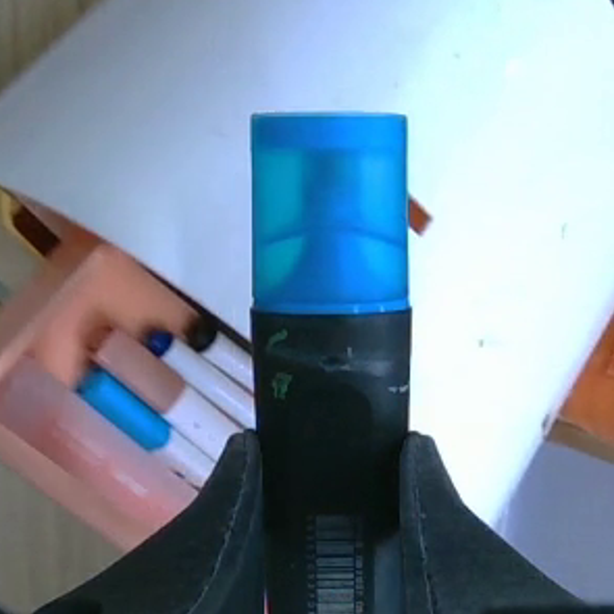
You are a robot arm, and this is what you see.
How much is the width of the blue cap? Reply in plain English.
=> Edge to edge, the blue cap spans 25 mm.
